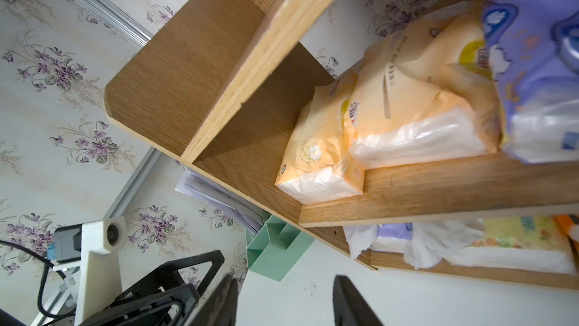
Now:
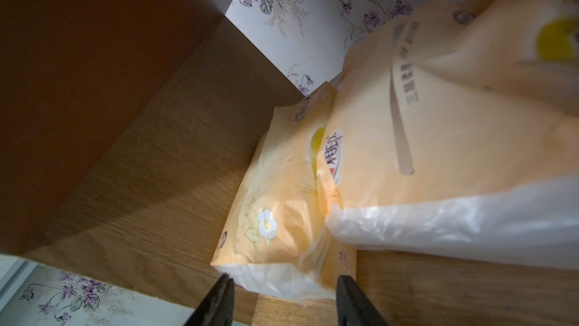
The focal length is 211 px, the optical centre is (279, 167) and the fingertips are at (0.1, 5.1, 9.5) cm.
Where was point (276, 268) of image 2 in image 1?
[321, 172]
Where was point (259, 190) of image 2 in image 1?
[308, 136]
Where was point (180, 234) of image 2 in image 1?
[257, 165]
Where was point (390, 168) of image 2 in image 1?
[380, 116]
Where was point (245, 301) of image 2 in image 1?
[294, 210]
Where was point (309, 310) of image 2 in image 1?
[335, 206]
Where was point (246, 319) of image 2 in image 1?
[295, 220]
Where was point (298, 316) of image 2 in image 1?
[329, 210]
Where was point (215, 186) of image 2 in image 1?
[274, 139]
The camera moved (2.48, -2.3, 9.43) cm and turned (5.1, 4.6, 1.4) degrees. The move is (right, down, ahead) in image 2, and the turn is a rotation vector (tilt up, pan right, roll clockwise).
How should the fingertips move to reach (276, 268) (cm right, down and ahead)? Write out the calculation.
Same point in image 1: (321, 172)
Lens distortion: small, but non-square pixels can throw off triangulation
Estimated depth ~ 9.3 cm
Right of the camera ~ -0.1 cm
Down from the camera ~ 4.2 cm
Offset = (right, down, depth) - fingertips = (-0.1, 4.2, 9.3) - (0.1, 5.1, 9.5) = (-0.2, -0.9, -0.2) cm
Between the fingers? yes
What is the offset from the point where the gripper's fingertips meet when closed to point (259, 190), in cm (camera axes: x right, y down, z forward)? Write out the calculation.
Same point in image 1: (308, 136)
Lens distortion: small, but non-square pixels can throw off triangulation
Estimated depth ~ 12.1 cm
Right of the camera = (x - centre x) * depth / focal length = (259 - 279) * 12.1 / 211 = -1.1 cm
Down from the camera = (y - centre y) * depth / focal length = (190 - 167) * 12.1 / 211 = 1.3 cm
Offset = (right, down, depth) - fingertips = (-1.1, 1.3, 12.1) - (0.1, 5.1, 9.5) = (-1.2, -3.8, 2.6) cm
Between the fingers? no
